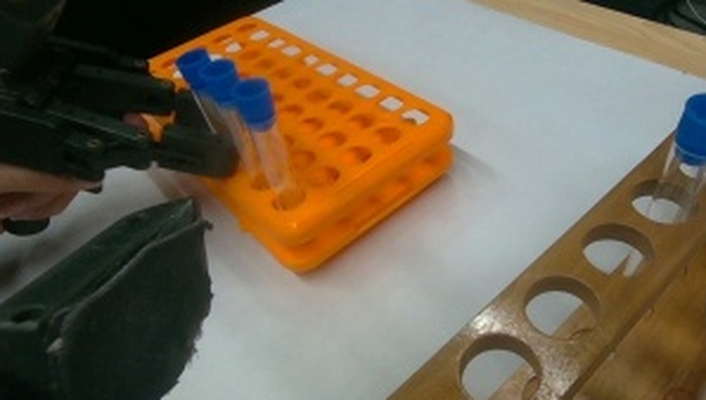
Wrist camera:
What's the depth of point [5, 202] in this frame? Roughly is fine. 29 cm
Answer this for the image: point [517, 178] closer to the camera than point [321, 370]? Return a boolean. false
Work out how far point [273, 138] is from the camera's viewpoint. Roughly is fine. 24 cm
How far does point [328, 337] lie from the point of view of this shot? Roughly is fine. 26 cm
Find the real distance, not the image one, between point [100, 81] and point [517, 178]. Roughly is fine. 24 cm
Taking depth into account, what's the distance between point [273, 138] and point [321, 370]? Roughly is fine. 11 cm
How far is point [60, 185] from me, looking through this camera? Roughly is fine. 27 cm
